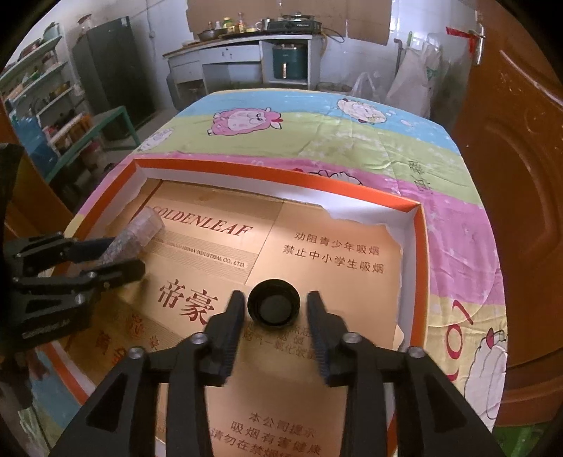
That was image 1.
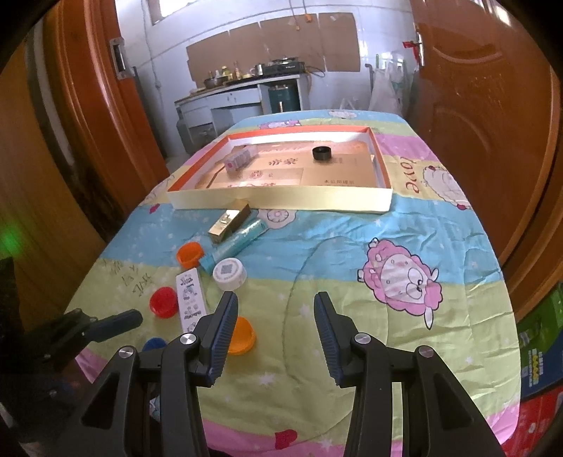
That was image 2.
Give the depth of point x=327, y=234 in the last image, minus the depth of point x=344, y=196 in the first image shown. 5.2 centimetres
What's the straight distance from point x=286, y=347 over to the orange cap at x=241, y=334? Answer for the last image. 3.4 centimetres
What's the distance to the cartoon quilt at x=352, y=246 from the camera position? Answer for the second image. 19.8 centimetres
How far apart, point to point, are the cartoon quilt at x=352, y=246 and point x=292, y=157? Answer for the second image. 20.9 centimetres
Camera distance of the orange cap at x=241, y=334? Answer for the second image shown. 14.8 centimetres
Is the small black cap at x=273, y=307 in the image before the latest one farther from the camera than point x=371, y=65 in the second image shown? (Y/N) N
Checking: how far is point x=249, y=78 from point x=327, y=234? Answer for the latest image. 180.9 centimetres
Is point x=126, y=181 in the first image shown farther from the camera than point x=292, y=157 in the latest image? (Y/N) N
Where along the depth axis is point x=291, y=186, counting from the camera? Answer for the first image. 17.3 centimetres
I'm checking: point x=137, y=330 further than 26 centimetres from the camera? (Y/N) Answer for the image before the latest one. N
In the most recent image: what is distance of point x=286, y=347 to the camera 14.4 centimetres
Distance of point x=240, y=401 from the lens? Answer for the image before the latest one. 10.3 centimetres
